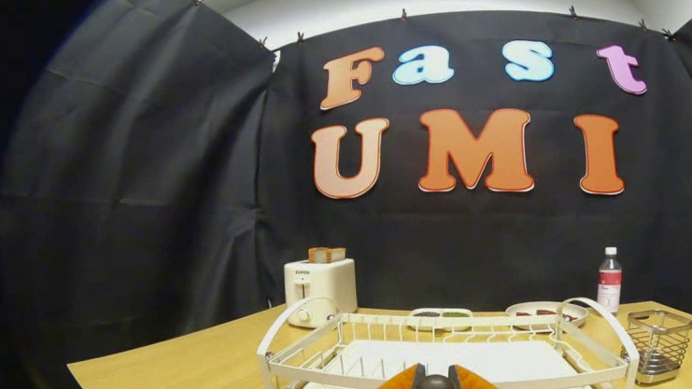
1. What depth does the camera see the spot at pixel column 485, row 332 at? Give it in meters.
0.496 m
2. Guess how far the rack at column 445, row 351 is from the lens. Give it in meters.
0.420 m
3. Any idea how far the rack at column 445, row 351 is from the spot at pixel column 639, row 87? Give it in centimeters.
116.2 cm
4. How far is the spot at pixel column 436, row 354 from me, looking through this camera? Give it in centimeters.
41.2 cm
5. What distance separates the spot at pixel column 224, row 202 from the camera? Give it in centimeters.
107.0 cm
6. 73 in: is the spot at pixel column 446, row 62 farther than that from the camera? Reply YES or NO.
NO
